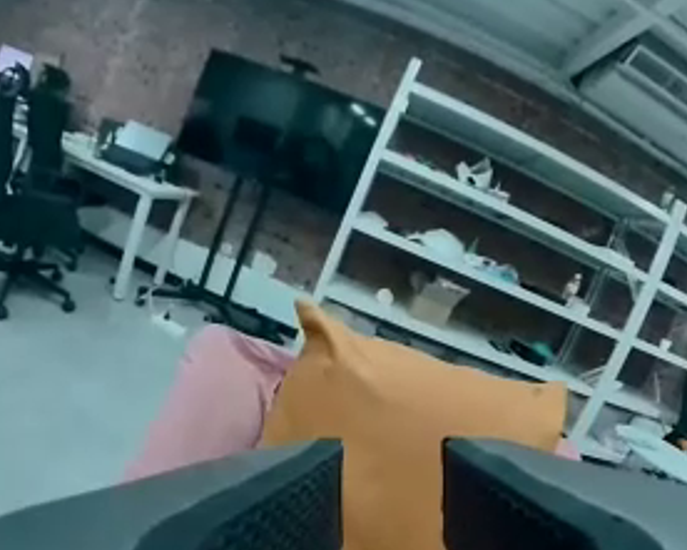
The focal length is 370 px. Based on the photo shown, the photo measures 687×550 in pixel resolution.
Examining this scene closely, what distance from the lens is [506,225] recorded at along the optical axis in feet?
8.28

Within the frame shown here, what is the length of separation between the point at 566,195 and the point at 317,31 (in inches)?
89.10

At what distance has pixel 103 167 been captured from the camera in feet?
6.77

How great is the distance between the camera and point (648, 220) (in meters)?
2.10

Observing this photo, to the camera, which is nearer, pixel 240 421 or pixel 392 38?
pixel 240 421

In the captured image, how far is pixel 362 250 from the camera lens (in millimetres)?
2695

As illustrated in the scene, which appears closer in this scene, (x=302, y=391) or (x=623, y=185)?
(x=302, y=391)

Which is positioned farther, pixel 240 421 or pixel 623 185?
pixel 623 185

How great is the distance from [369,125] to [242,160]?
32.11 inches

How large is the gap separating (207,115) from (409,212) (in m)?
1.50

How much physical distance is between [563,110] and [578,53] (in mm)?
463

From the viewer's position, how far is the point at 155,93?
8.695 feet

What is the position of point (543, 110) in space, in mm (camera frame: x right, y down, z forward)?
(1504, -1254, 2454)

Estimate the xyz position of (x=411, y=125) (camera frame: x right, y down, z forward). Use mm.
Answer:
(474, -1067, 2519)

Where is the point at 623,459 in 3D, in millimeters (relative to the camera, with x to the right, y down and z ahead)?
(2003, 1394, 2167)

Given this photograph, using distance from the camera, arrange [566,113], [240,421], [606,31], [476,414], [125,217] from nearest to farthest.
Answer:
[476,414] < [240,421] < [606,31] < [566,113] < [125,217]

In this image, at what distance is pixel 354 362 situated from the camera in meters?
0.37

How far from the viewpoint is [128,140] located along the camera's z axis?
2.32 m

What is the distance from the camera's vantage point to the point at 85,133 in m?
2.74

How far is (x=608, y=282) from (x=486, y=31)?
2217mm

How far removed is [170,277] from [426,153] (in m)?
2.11

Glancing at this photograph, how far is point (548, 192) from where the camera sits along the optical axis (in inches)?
99.38

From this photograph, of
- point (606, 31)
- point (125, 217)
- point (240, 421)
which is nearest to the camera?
point (240, 421)
